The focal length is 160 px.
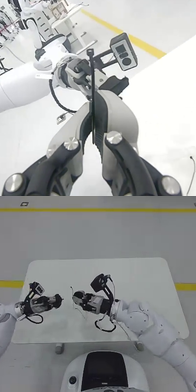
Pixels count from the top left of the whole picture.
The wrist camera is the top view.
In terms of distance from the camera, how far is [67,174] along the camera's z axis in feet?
0.262

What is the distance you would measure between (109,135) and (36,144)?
5.922 ft

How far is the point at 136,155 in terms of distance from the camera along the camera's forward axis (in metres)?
0.079

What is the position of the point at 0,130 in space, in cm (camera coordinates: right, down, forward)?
(-149.6, 49.4, 228.5)

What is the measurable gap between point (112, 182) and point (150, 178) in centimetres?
2.7

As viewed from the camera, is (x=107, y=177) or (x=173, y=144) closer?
(x=107, y=177)

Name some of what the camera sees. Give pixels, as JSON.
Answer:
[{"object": "zip tie", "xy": [92, 86]}]

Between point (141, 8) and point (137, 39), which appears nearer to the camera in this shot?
point (137, 39)

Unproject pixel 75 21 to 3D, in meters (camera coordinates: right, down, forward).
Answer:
(-0.598, -1.998, 4.069)

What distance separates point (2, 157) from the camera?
5.953 feet

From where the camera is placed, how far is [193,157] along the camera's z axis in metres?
0.348

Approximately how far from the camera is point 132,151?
0.080 metres

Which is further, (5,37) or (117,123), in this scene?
(5,37)

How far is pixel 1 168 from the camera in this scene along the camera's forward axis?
168.5cm

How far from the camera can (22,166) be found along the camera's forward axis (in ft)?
5.082

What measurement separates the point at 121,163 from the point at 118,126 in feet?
0.078

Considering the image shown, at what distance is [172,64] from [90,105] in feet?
1.785

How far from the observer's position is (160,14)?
7.471ft
